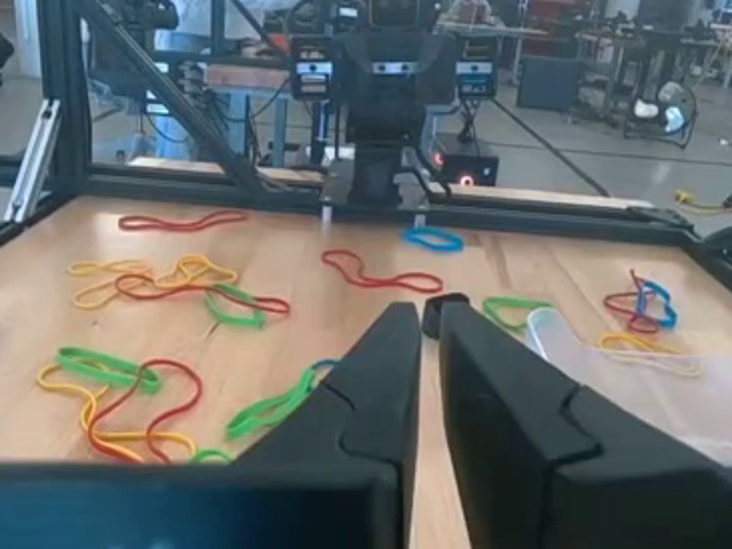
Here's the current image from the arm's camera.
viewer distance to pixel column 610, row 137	160.0 inches
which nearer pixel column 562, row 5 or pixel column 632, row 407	pixel column 632, row 407
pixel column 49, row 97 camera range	27.5 inches
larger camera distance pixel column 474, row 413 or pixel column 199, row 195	pixel column 199, row 195
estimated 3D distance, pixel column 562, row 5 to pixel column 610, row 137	37.2 inches
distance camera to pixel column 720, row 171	141.9 inches
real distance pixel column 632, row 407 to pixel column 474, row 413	15.8 inches
